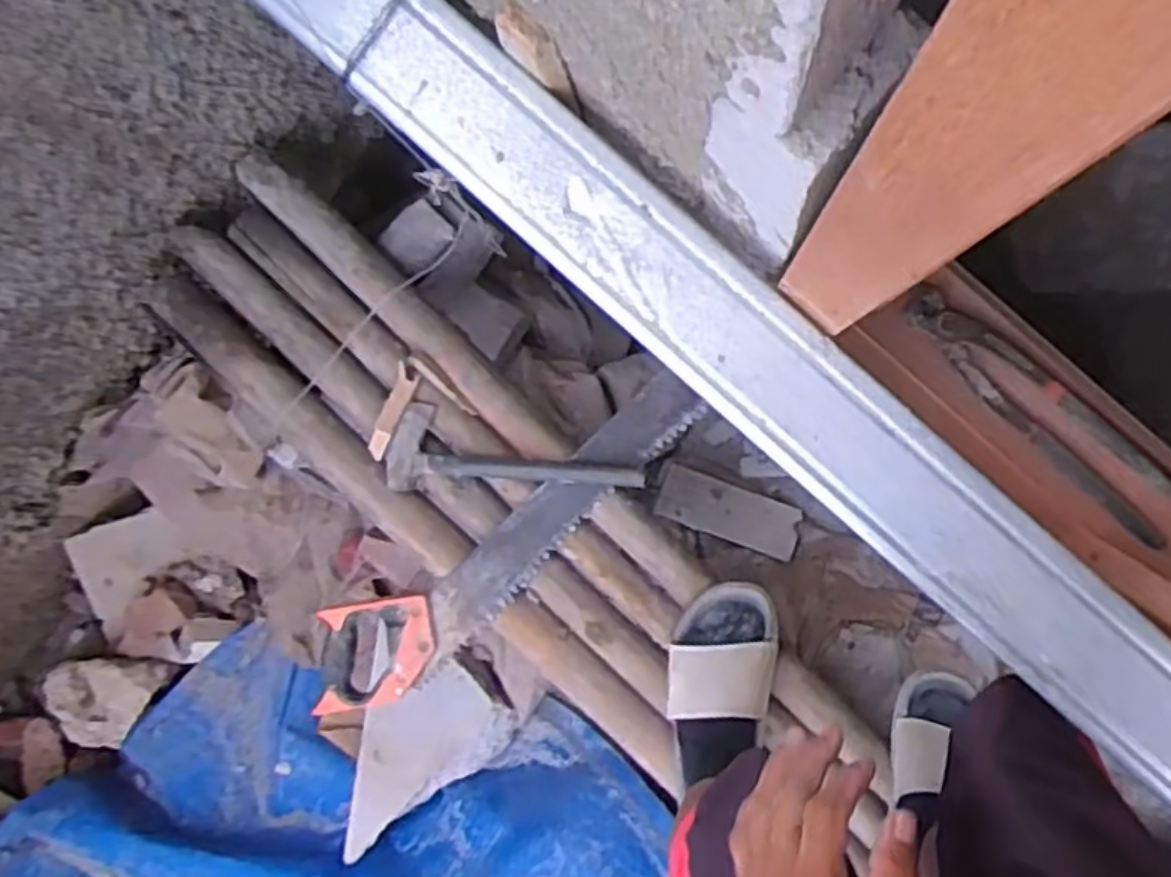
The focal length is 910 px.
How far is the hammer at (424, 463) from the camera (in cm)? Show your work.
Edge pixels: (384, 471), (644, 469)
Physical size across the view ≈ 27.7 cm
Size in the image = √((644 − 384)² + (471 − 469)²) = 260 px
Depth = focal length × physical size ÷ size in the image = 910 × 27.7 ÷ 260 = 97.0 cm
